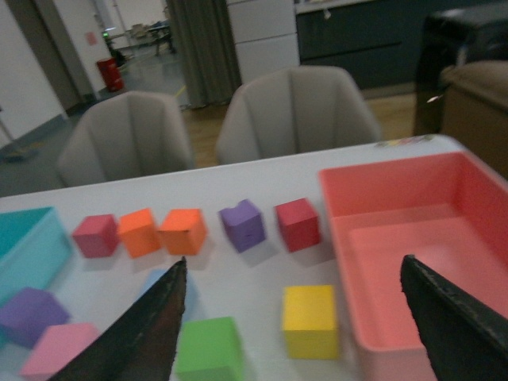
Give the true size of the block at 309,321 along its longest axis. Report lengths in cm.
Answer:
Looks like 8.5 cm.
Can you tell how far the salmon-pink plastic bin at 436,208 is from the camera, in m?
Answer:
Approximately 0.562 m.
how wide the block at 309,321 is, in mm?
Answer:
Looks like 60 mm.
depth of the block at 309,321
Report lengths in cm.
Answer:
35.7 cm.
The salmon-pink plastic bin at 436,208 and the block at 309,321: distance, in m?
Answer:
About 0.354 m, straight-line.
